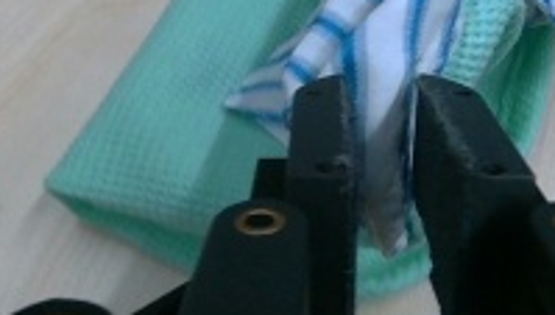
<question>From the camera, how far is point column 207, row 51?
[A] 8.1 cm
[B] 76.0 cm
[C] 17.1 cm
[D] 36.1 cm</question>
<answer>[C]</answer>
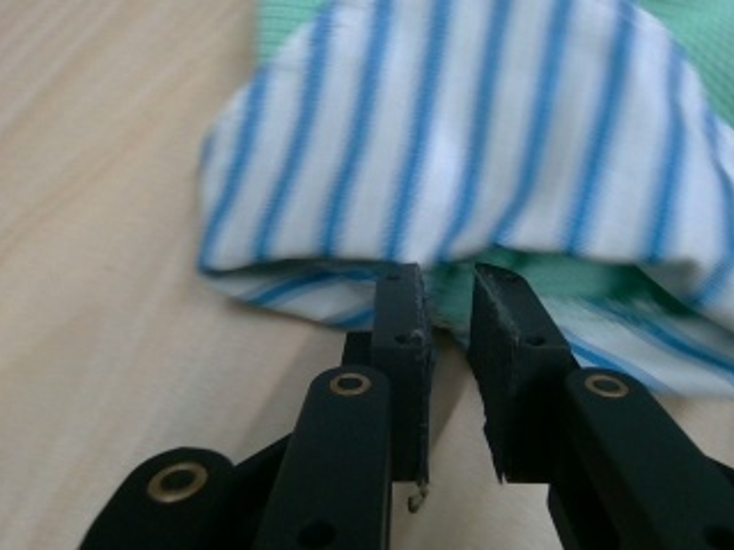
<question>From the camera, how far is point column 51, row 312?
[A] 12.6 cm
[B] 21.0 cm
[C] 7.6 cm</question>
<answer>[A]</answer>
